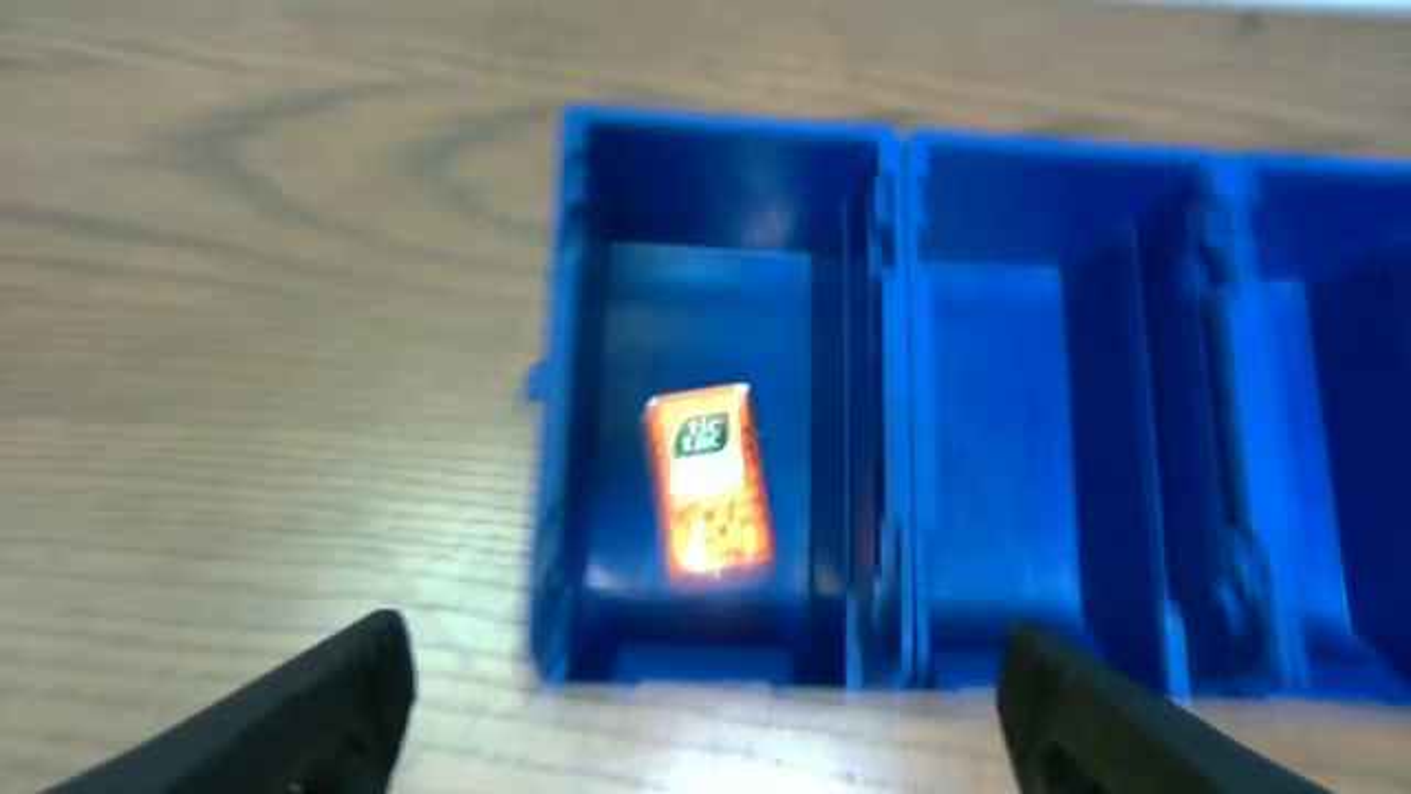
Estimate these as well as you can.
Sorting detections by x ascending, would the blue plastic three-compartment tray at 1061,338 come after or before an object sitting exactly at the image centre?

after

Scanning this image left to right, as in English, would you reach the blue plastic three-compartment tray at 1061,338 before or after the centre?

after

